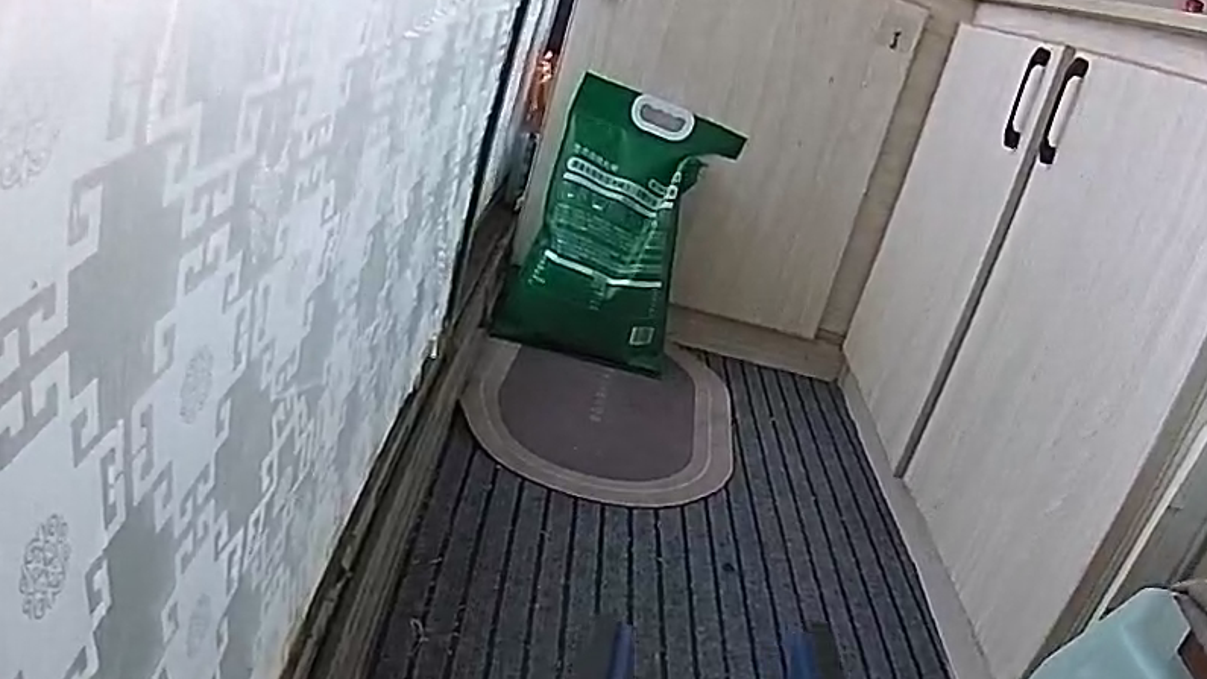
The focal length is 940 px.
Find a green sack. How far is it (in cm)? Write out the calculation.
Position in the image: (586, 287)
Edge pixels: (576, 351), (666, 102)
Size in the image = √((666 − 576)² + (351 − 102)²) = 265 px
Real size ≈ 40.5 cm
Distance from the camera = focal length × real size ÷ size in the image = 940 × 40.5 ÷ 265 = 143.7 cm
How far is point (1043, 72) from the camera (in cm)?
101.8
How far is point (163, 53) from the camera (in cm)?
20.1
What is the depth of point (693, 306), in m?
1.549
